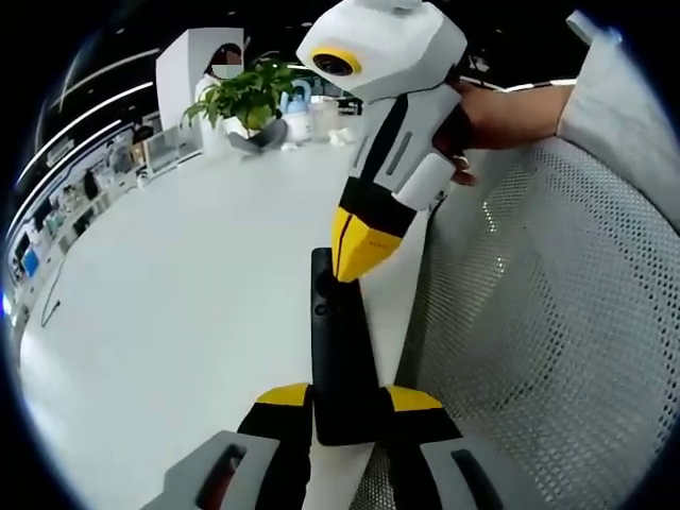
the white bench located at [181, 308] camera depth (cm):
16.4
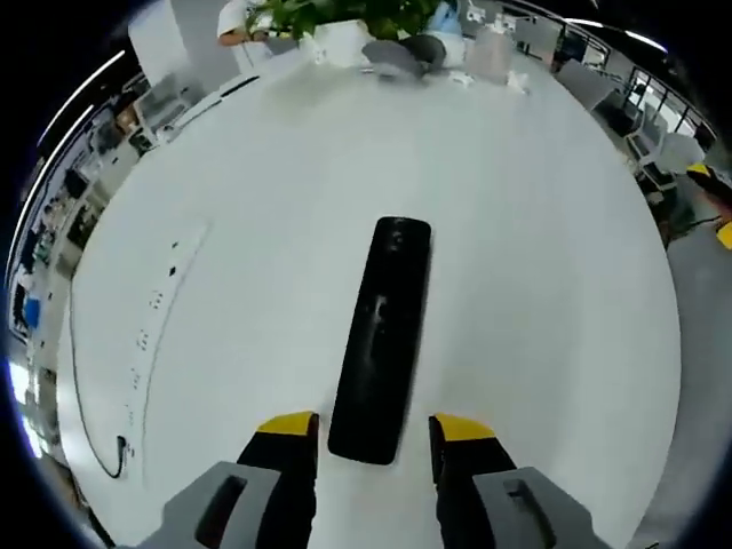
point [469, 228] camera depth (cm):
16.7
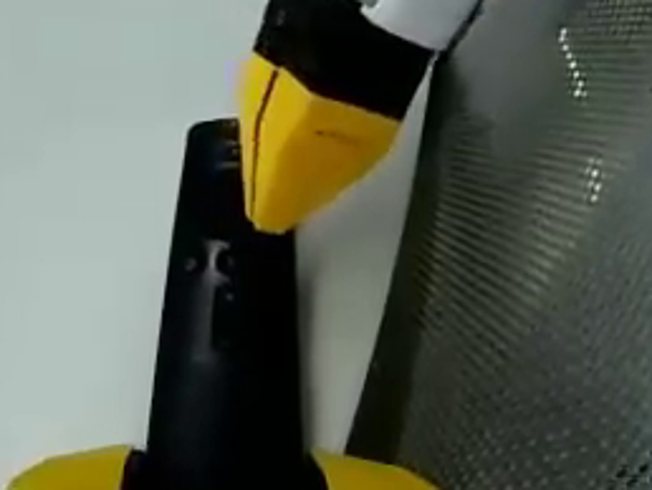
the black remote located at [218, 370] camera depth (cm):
12.4
